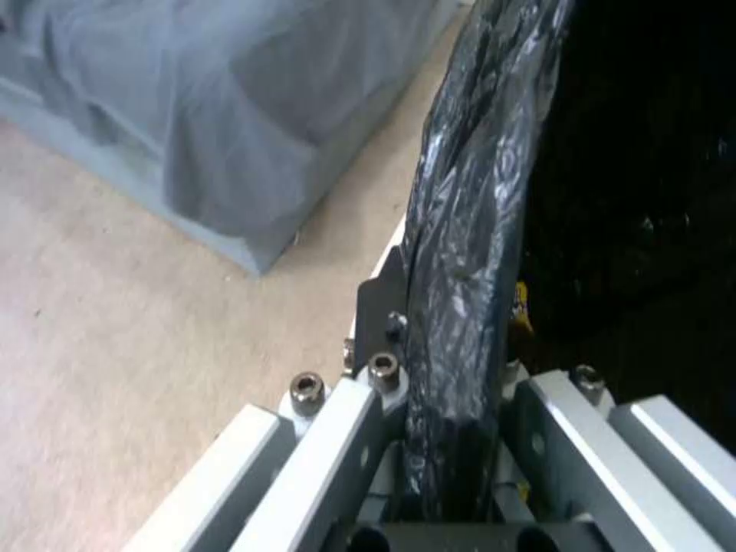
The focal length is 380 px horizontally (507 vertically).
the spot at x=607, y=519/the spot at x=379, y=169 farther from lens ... The spot at x=379, y=169.
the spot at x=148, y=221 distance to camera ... 726 mm.
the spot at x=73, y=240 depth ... 741 mm.
